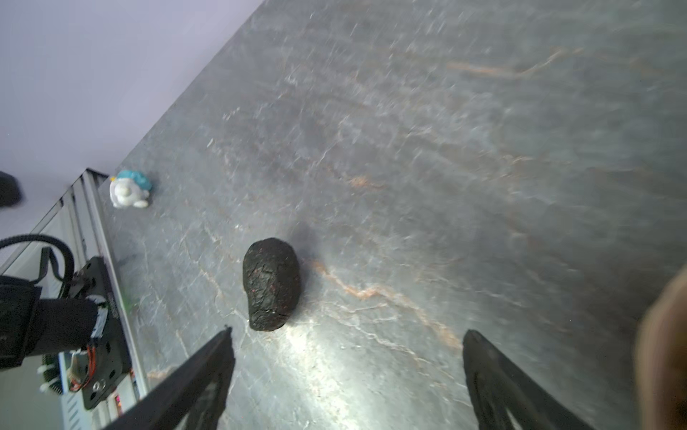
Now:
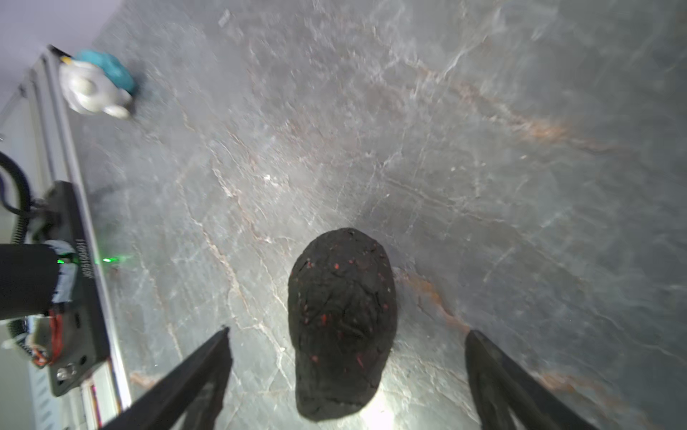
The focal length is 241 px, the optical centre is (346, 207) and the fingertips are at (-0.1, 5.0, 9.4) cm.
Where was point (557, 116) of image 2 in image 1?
[363, 174]
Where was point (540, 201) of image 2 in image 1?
[360, 212]
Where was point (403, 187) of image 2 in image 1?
[304, 217]
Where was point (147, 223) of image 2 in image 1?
[160, 270]
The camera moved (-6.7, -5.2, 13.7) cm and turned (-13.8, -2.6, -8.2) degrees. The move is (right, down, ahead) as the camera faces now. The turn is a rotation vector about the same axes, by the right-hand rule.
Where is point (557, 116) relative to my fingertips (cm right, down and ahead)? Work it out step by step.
Match in image 1: (363, 174)
Lens distortion: small
With the camera's turn undone = (363, 174) rotated by (13.8, 2.6, 8.2) degrees = (385, 115)
Disparity in x = 385 - 557 = -172 px
Pixels from centre = 385 - 346 = 39 px
Depth = (focal length × move right - pixels from centre × move ahead) / disparity = (241 × (-6.7) - 39 × 13.7) / (-172) = (-1614.7 - 534.3) / (-172) = -2149 / (-172) = 12.5 cm
Right of the camera ≈ 11.0 cm
Down from the camera ≈ -4.4 cm
From the fingertips = (right, down, depth) - fingertips = (11.0, -4.4, 12.5) - (-0.1, 5.0, 9.4) = (11.1, -9.4, 3.1) cm
Between the fingers? no
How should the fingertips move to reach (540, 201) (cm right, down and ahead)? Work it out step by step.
Match in image 1: (360, 212)
Lens distortion: small
With the camera's turn undone = (360, 212) rotated by (13.8, 2.6, 8.2) degrees = (375, 156)
Disparity in x = 375 - 540 = -165 px
Pixels from centre = 375 - 346 = 29 px
Depth = (focal length × move right - pixels from centre × move ahead) / disparity = (241 × (-6.7) - 29 × 13.7) / (-165) = (-1614.7 - 397.3) / (-165) = -2012 / (-165) = 12.2 cm
Right of the camera = (x - centre x) × depth / focal length = (540 - 346) × 12.2 / 241 = 9.8 cm
Down from the camera = (y - centre y) × depth / focal length = (201 - 207) × 12.2 / 241 = -0.3 cm
From the fingertips = (right, down, depth) - fingertips = (9.8, -0.3, 12.2) - (-0.1, 5.0, 9.4) = (9.9, -5.3, 2.8) cm
Between the fingers? no
